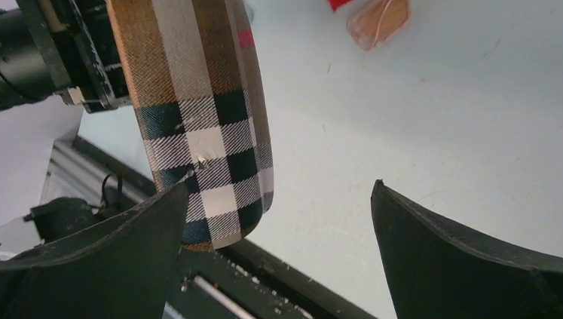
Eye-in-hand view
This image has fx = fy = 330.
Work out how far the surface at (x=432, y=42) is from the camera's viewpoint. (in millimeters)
It's about 322 millimeters away.

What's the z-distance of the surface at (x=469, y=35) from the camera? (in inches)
12 inches or so.

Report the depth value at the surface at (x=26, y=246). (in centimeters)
Maybe 38 centimeters.

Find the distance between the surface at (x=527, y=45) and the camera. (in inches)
That's 11 inches.

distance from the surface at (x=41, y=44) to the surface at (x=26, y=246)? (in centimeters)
Roughly 30 centimeters.

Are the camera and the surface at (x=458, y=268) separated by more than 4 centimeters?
Yes

